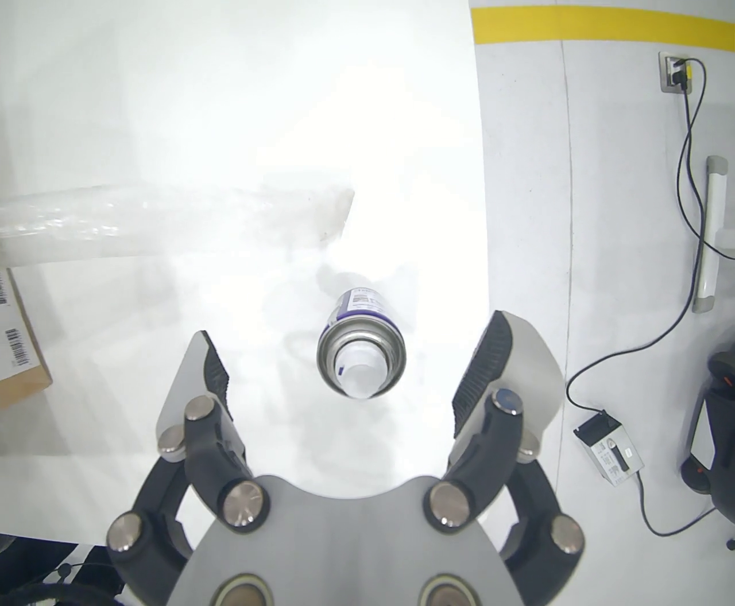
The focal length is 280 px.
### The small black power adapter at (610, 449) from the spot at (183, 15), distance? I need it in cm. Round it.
125cm

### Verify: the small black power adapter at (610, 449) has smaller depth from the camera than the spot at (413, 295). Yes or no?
no

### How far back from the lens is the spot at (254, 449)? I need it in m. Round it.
0.26m

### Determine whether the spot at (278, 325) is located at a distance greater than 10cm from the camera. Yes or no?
yes

